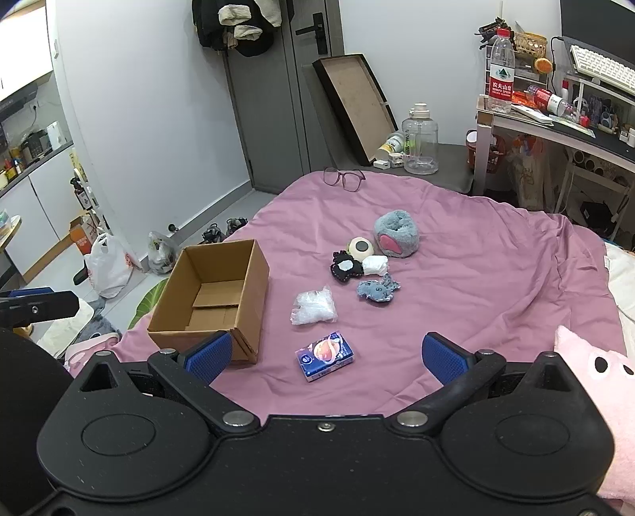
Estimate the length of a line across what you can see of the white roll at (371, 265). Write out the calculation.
Physical size ≈ 4.8 cm
Edge pixels: (361, 265), (388, 265)
Size in pixels = 388 - 361 = 27 px
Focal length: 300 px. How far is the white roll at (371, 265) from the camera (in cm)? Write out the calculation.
Distance = focal length · physical size / size in pixels = 300 · 4.8 / 27 = 53.3 cm
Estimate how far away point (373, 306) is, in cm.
47.4
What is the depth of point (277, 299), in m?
0.524
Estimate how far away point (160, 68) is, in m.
1.074
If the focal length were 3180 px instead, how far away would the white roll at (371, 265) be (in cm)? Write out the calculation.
Distance = focal length · physical size / size in pixels = 3180 · 4.8 / 27 = 565.3 cm
